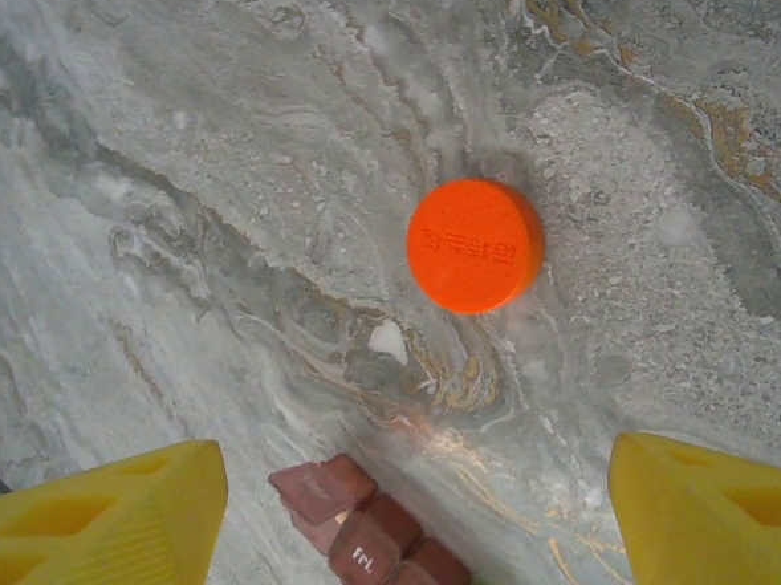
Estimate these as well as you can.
quick one: in the image, would the containers at (363, 532) go down or up to get to the orange cap at (475, 244)?
=> up
Which side of the jaws is the containers at (363, 532) on in the picture, left or right?
=> left
which way do i move the gripper sideways to get away from the orange cap at (475, 244)?
=> left
i'm wondering: would 20 cm forward take the fingertips past the containers at (363, 532)? Yes or no?
=> yes
